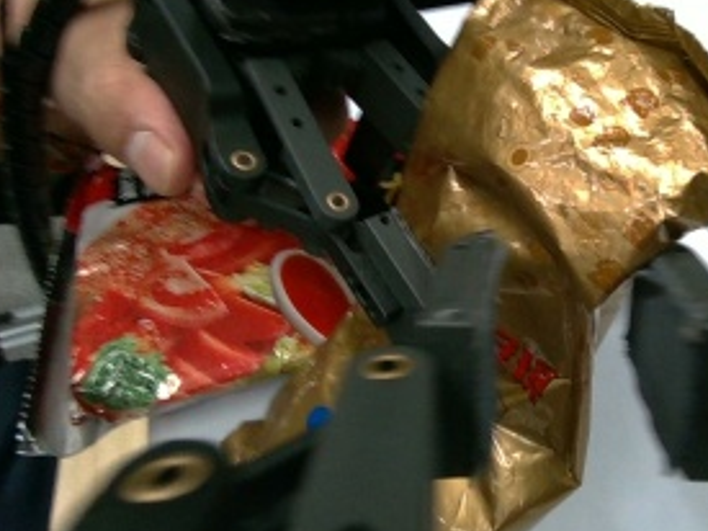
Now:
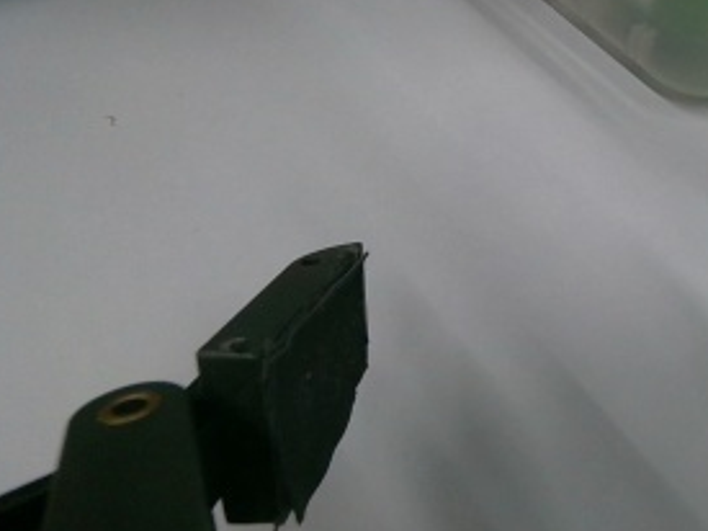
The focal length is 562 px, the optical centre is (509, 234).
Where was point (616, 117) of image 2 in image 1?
out of view
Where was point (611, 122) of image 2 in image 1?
out of view
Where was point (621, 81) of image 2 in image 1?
out of view
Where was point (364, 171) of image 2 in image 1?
out of view
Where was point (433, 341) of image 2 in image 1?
out of view
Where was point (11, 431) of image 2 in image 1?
out of view
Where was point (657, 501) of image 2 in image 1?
out of view
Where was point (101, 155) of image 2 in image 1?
out of view
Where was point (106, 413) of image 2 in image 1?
on the gripper
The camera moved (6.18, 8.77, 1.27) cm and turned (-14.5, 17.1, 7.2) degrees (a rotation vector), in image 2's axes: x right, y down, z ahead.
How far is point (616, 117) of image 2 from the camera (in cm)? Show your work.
Match in image 1: out of view, so can't triangulate
Depth ≈ 19.0 cm
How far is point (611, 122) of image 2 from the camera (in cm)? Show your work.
Match in image 1: out of view, so can't triangulate
Depth ≈ 18.9 cm
